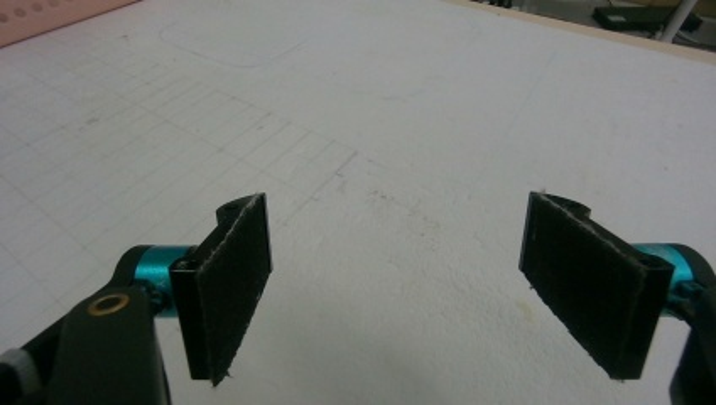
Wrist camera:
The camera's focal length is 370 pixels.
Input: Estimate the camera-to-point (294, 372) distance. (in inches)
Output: 6.0 inches
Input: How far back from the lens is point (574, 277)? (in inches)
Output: 3.1 inches
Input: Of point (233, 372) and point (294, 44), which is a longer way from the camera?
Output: point (294, 44)
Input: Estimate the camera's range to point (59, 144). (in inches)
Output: 9.9 inches
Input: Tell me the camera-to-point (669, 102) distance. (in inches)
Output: 10.8 inches
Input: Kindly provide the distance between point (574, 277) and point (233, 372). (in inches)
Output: 5.3 inches
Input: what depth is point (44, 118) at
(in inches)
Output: 10.7 inches
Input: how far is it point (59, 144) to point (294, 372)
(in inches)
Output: 9.2 inches
